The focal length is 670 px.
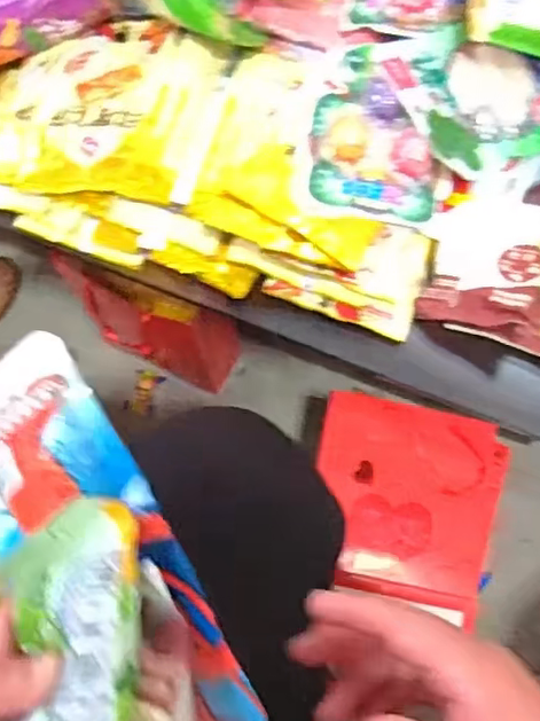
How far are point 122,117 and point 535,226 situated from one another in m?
0.310

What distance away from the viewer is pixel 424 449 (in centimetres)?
74.3

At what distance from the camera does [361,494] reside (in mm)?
729

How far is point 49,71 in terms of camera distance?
20.77 inches

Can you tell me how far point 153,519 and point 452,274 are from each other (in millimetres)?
273

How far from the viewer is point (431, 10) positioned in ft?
1.697

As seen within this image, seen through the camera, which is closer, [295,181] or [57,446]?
[57,446]

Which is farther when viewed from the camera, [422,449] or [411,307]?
[422,449]

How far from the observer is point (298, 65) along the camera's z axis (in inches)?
20.18

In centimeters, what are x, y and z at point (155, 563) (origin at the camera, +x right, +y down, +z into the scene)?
(-4.9, 8.7, 29.0)

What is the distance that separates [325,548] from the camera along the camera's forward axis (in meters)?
0.494

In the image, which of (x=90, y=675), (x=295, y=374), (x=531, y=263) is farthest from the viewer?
(x=295, y=374)

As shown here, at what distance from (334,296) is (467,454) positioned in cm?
34.6

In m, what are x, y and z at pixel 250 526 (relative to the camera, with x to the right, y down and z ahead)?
(-0.014, 0.119, 0.483)

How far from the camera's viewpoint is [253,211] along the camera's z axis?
1.506 feet

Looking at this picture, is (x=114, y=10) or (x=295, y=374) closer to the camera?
(x=114, y=10)

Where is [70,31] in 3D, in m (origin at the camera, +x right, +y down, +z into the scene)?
(-0.154, -0.255, 0.529)

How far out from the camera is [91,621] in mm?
268

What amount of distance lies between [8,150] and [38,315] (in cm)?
53.7

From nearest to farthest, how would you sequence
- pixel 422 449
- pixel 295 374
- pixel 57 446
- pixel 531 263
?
pixel 57 446
pixel 531 263
pixel 422 449
pixel 295 374

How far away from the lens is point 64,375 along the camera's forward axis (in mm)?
310

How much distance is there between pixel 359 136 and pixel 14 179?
25.5 cm

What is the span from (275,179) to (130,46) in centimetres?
16.8
